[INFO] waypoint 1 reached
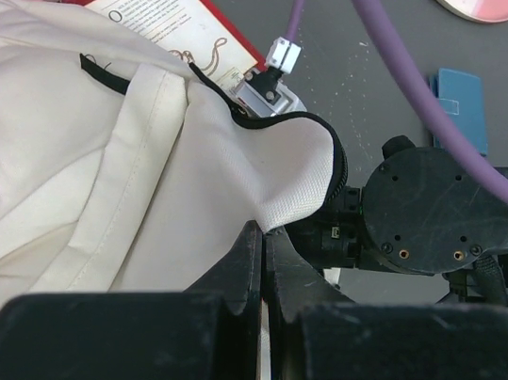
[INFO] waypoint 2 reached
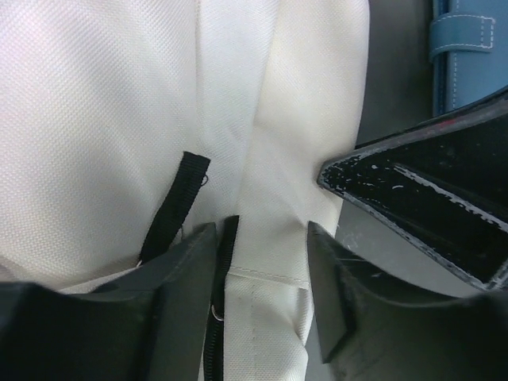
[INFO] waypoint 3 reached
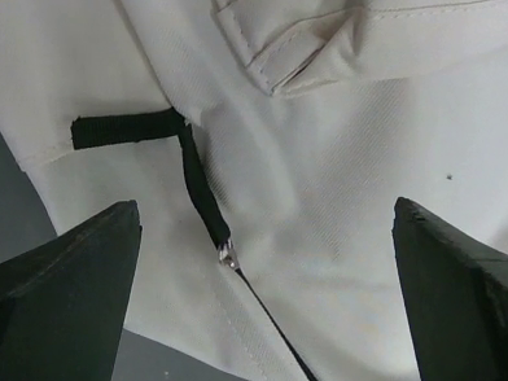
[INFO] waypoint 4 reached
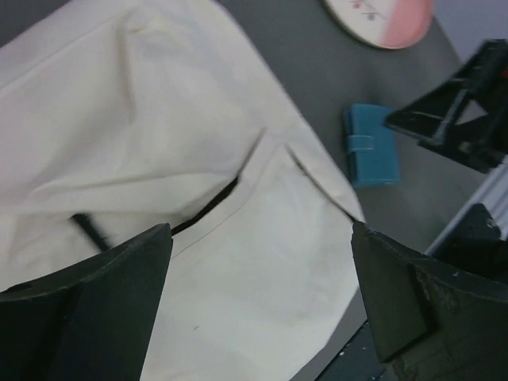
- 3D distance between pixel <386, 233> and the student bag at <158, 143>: 13.0 inches
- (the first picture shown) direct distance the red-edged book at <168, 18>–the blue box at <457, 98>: 14.0 inches
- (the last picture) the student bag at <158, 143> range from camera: 9.4 inches
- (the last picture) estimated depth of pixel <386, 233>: 16.8 inches
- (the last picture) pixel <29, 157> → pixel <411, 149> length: 18.1 inches
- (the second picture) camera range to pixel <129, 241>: 4.6 inches
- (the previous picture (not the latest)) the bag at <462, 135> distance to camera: 7.5 inches
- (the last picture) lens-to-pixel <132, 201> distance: 8.9 inches
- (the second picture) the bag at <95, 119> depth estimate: 3.9 inches
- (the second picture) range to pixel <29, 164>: 3.6 inches
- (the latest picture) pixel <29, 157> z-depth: 8.4 inches
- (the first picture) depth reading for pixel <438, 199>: 6.5 inches
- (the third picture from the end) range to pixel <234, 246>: 5.7 inches
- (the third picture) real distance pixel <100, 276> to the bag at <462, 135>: 5.6 inches
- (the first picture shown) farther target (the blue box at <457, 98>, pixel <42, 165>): the blue box at <457, 98>
